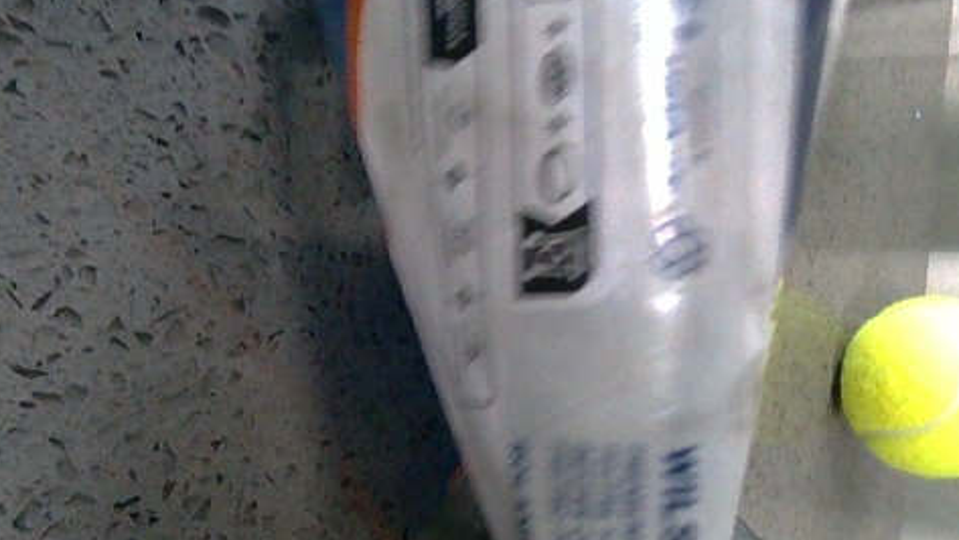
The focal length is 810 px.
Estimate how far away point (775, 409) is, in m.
0.270
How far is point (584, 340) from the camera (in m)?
0.058
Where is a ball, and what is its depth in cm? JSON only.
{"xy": [939, 376], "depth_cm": 27.8}
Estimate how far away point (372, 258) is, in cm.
13.3
